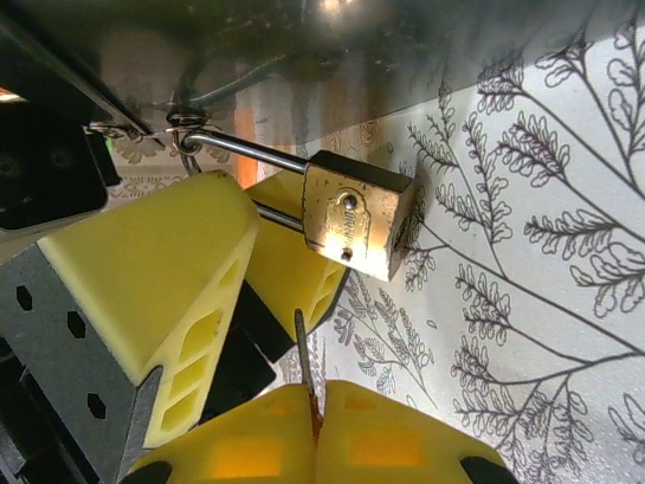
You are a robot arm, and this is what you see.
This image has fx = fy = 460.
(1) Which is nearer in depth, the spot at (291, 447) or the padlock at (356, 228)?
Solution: the spot at (291, 447)
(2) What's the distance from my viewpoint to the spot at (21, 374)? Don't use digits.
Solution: thirteen centimetres
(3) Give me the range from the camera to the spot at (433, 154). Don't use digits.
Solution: eleven centimetres
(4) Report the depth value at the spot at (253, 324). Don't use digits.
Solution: sixteen centimetres
